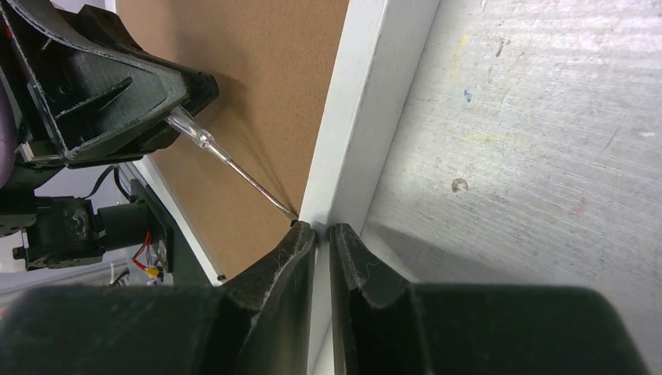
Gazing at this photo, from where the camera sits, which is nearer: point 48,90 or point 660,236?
point 660,236

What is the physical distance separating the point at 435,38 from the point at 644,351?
0.11 metres

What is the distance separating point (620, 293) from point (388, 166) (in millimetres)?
85

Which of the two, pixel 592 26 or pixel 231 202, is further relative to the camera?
pixel 231 202

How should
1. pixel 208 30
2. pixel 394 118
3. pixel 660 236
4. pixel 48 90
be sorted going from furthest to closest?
pixel 208 30, pixel 48 90, pixel 394 118, pixel 660 236

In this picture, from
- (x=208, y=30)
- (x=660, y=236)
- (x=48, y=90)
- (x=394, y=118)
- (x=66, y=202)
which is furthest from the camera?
(x=66, y=202)

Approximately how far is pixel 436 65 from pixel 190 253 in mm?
344

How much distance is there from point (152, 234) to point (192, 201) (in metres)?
0.23

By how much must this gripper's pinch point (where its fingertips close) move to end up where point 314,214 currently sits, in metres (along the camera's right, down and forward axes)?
(-0.003, -0.006, -0.002)

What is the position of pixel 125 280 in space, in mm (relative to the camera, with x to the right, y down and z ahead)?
(-472, 216, 779)

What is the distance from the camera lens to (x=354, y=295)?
0.07 m

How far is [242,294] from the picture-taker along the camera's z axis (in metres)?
0.07

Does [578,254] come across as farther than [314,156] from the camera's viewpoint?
No

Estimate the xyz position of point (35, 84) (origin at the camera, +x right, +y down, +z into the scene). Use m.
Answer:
(-0.157, -0.055, 0.179)

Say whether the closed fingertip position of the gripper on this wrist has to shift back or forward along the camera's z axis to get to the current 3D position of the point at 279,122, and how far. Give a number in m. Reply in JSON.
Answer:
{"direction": "forward", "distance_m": 0.023}

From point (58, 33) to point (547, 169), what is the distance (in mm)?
235

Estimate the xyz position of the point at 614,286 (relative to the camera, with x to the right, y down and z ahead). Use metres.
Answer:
(0.077, 0.027, 0.090)

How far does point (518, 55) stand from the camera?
100 mm

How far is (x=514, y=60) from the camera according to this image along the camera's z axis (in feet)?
0.33

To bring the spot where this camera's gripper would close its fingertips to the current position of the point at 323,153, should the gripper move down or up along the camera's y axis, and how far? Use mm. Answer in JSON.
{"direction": "up", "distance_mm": 32}

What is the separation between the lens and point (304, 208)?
0.497ft

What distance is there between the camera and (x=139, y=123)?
17.7 cm

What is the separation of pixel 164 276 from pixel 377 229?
436 millimetres

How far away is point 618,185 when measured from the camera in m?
0.09

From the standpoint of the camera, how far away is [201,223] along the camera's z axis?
0.28m

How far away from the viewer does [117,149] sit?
0.19m

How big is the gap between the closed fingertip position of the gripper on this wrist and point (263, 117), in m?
0.07
